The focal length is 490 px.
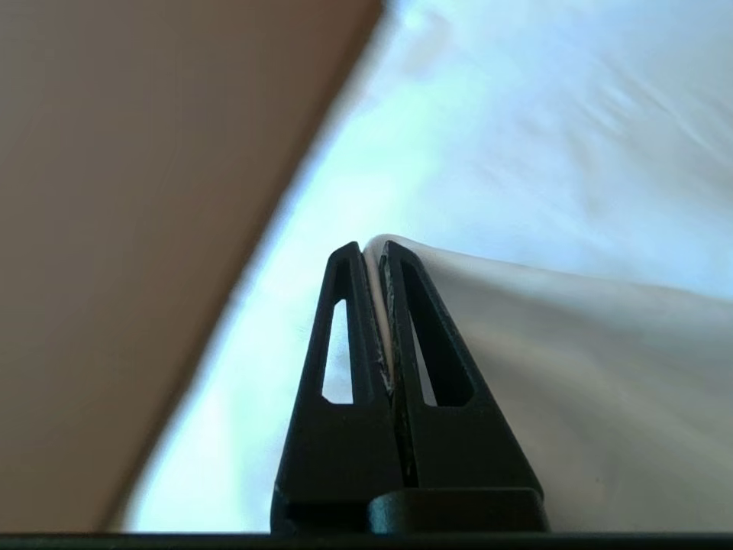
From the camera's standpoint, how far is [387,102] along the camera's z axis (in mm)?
583

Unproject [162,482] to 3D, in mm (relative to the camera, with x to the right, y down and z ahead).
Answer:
(-217, 219, 504)

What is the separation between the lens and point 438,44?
579mm

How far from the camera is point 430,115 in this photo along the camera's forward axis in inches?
20.56

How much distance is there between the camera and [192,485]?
1.544 feet

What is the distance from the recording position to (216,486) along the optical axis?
1.477ft

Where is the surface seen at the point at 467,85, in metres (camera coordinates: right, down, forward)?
(0.102, -0.195, 0.510)

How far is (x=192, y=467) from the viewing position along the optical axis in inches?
18.96

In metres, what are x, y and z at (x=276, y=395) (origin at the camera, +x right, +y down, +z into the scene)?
(-0.086, 0.113, 0.456)

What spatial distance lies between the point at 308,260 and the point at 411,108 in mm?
206

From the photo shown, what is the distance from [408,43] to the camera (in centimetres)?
61.7

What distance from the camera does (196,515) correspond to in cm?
44.9

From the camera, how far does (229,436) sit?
46.9cm
